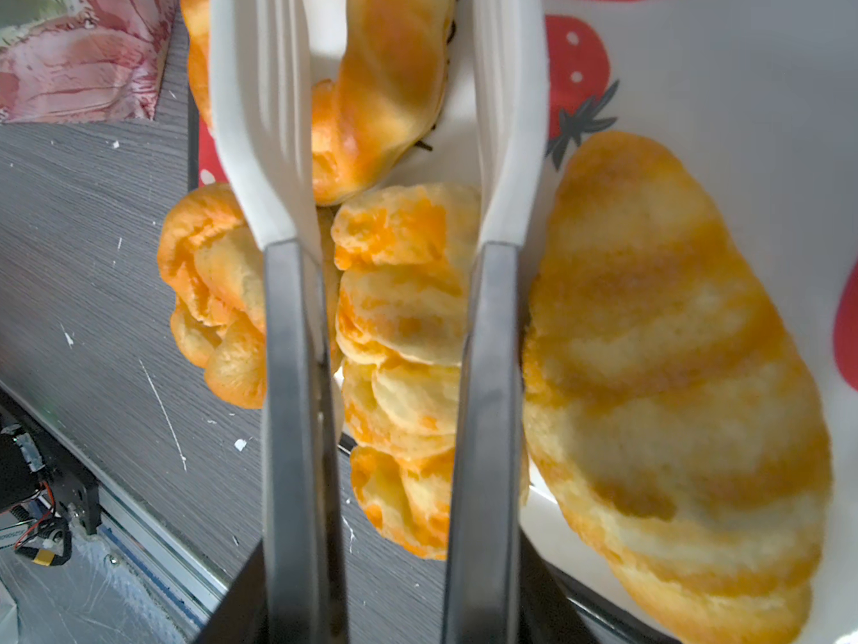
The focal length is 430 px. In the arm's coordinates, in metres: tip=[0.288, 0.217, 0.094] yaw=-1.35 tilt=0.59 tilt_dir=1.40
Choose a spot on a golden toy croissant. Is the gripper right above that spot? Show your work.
Golden toy croissant: pixel (677, 437)
Spot straight below the gripper: (451, 440)
Gap right in the image ≈ 0.051 m
Gap up in the image ≈ 0.018 m
Image right, in the arm's axes = (cos(yaw), sin(yaw)) = (cos(-1.35), sin(-1.35)) = (0.219, -0.976)
Image up, in the arm's axes = (-sin(yaw), cos(yaw)) = (0.976, 0.219)
Move = gap right × image right + gap up × image up = 0.051 × (0.219, -0.976) + 0.018 × (0.976, 0.219) = (0.029, -0.046) m
New position = tip + move = (0.288, 0.217) + (0.029, -0.046) = (0.317, 0.171) m
Length of the move = √(0.029² + (-0.046)²) = 0.054 m
Lined up (within 0.02 m)? 0.054 ≥ 0.02, so no
